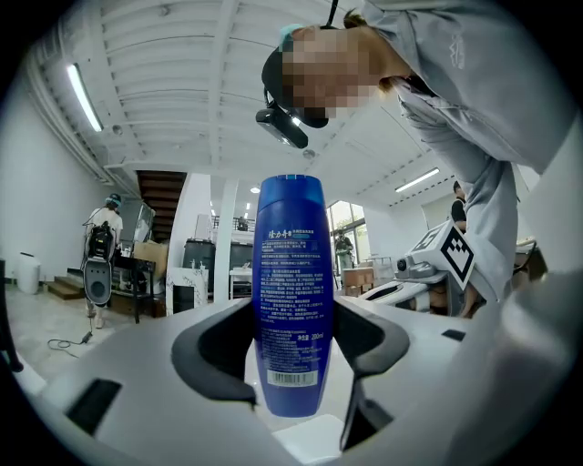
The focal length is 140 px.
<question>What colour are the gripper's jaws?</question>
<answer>Black</answer>
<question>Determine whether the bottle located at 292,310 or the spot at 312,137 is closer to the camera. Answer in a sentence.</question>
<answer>For the bottle located at 292,310 versus the spot at 312,137, closer to the camera is the bottle located at 292,310.</answer>
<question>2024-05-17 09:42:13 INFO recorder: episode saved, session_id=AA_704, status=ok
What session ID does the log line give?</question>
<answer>The session ID is AA_704.</answer>
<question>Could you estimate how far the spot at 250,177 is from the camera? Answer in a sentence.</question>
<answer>The estimated depth of the spot at 250,177 from the camera is 2518 mm.</answer>
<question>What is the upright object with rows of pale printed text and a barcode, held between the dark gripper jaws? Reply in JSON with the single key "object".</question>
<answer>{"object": "bottle"}</answer>
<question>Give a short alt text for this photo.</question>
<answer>Gripper holding a bottle in a workshop</answer>
